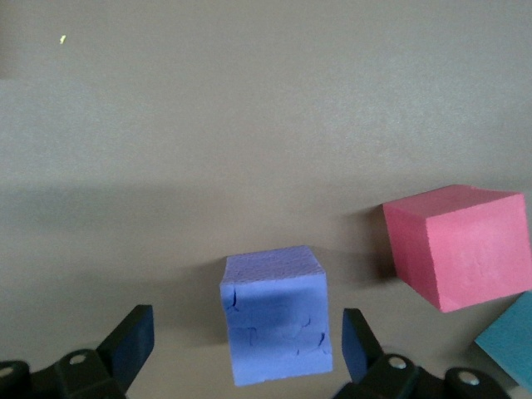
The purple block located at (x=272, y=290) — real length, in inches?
Maybe 3.1 inches.
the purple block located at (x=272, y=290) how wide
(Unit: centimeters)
Just about 5.6 centimeters.
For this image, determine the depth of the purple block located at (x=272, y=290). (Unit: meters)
0.177 meters from the camera.
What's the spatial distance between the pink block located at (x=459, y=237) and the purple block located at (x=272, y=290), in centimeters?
Somewhere around 10.8 centimeters.
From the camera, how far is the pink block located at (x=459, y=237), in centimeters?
Its depth is about 17.8 centimeters.
